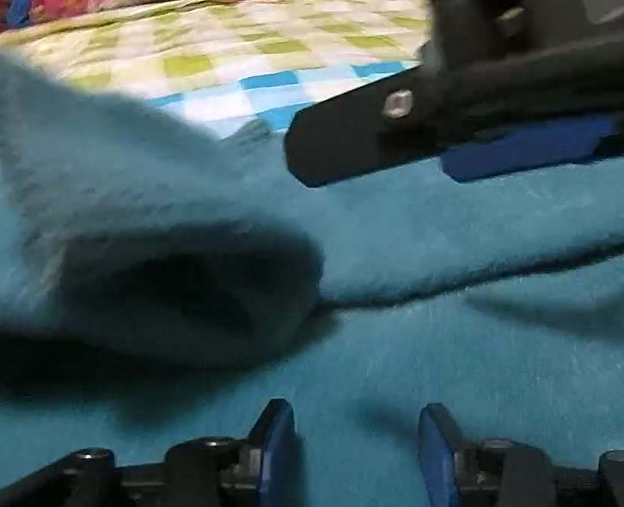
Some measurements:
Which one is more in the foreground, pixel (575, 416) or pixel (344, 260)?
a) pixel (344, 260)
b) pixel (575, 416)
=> b) pixel (575, 416)
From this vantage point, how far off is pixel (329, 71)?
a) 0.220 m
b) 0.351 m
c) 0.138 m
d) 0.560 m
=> d) 0.560 m
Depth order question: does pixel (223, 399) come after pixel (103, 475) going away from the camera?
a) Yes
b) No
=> a) Yes
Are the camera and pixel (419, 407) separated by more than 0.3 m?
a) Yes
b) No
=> b) No
